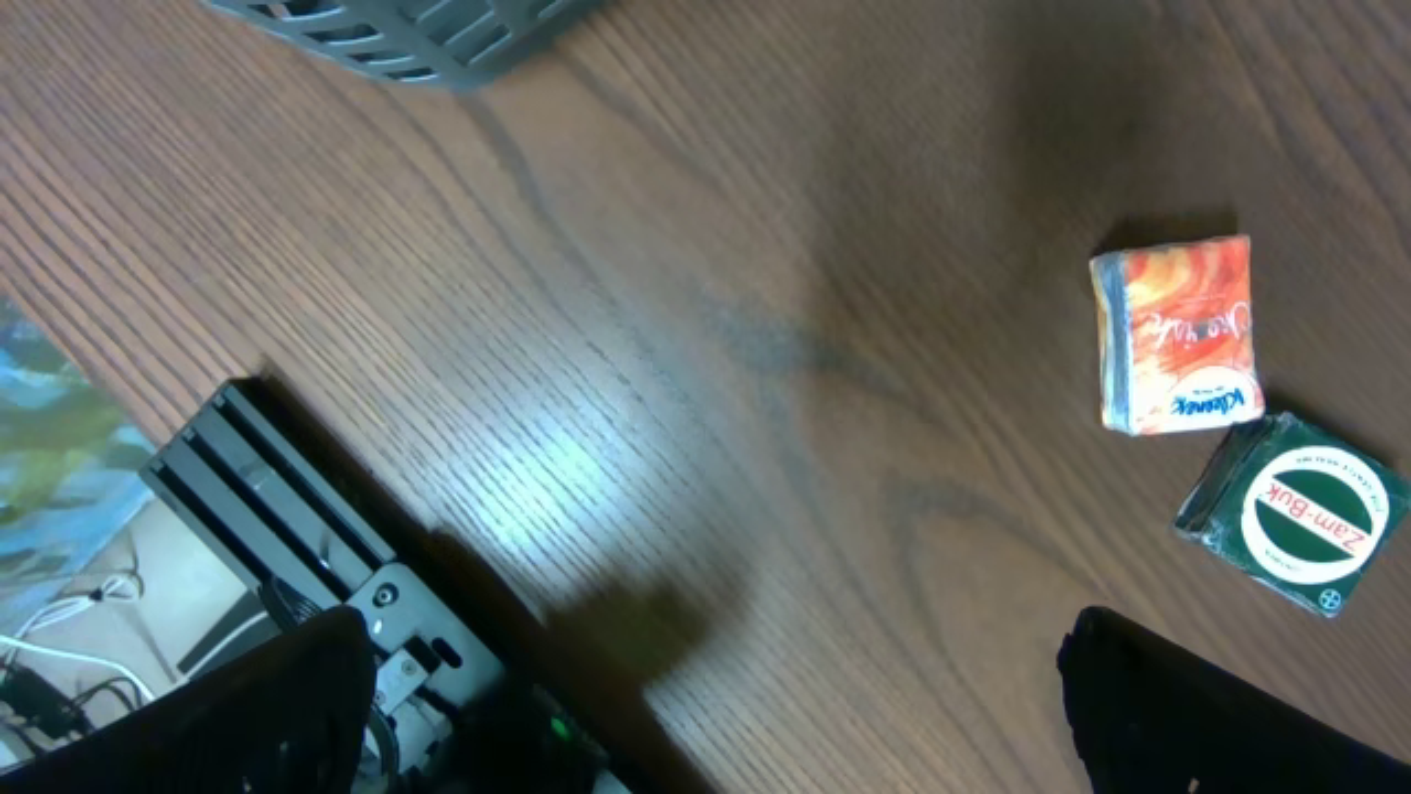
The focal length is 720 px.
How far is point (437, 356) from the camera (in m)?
0.317
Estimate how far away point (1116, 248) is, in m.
0.302
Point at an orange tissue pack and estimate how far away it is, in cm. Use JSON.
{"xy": [1173, 290], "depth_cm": 27.1}
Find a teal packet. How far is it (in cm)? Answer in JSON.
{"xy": [1295, 506], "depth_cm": 28.2}
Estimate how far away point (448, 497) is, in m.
0.321
